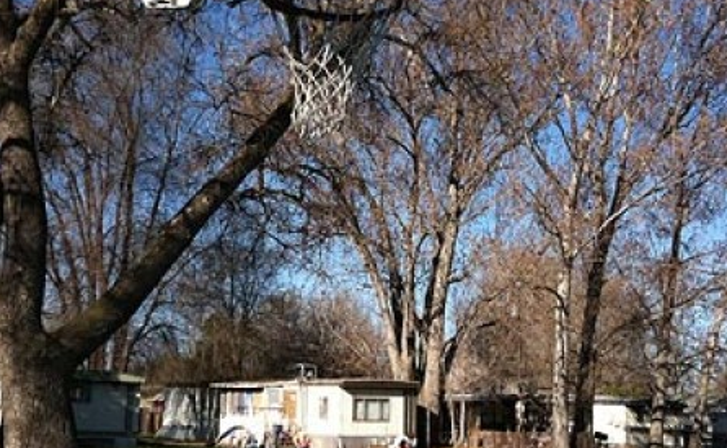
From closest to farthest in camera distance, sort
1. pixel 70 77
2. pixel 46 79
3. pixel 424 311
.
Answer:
1. pixel 70 77
2. pixel 46 79
3. pixel 424 311

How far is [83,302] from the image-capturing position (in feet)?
176

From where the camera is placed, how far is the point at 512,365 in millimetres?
66391

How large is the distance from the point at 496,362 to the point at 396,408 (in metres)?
17.3

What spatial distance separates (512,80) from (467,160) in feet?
25.7

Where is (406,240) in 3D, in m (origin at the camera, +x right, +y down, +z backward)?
(1.50, 0.56, -45.96)

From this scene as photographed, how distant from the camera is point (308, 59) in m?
11.7

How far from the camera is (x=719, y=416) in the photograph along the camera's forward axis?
68.5m

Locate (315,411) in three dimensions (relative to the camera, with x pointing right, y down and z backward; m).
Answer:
(-1.85, 7.23, -51.26)

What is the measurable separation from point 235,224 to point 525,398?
126 ft

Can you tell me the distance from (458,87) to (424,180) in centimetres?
1932

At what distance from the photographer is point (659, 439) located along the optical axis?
5229 cm

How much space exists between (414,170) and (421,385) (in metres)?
9.85

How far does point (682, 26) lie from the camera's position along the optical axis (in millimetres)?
40756

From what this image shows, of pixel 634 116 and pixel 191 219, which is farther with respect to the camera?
pixel 634 116

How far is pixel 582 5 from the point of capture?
130ft

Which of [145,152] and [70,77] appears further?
[145,152]

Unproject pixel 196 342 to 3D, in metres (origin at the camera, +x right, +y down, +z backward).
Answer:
(-8.60, 6.12, -68.34)

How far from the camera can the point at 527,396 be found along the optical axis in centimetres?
6223

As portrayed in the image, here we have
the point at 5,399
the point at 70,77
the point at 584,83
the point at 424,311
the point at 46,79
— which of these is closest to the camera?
the point at 5,399

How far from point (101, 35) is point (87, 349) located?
5780 mm

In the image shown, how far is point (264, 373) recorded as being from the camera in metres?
72.9

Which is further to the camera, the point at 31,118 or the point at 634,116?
the point at 634,116
